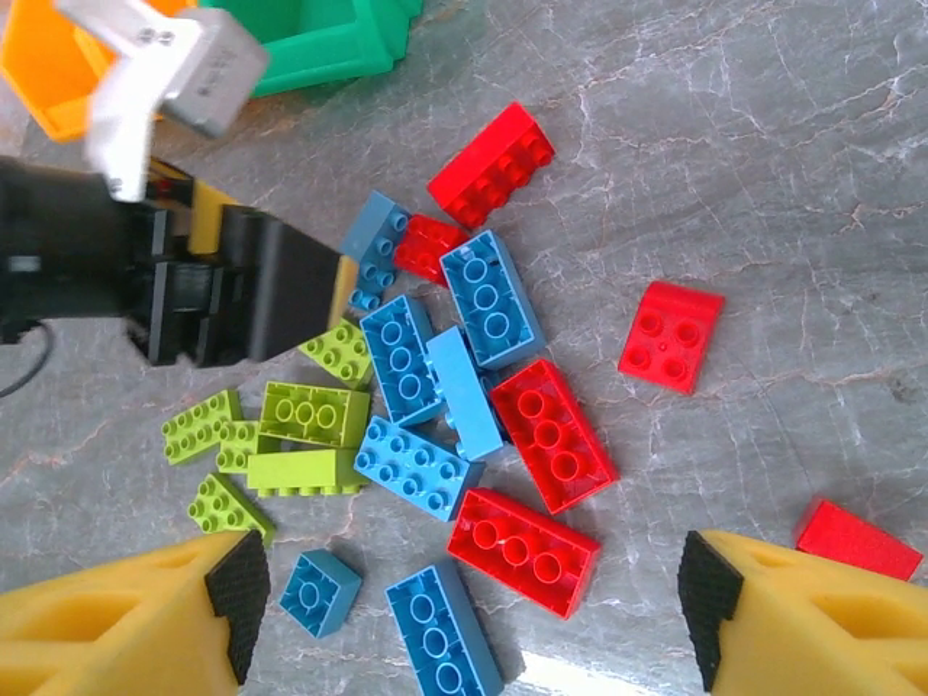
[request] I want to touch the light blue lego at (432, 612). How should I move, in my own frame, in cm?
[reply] 1.9 centimetres to the left, 16.7 centimetres down, 12.2 centimetres forward
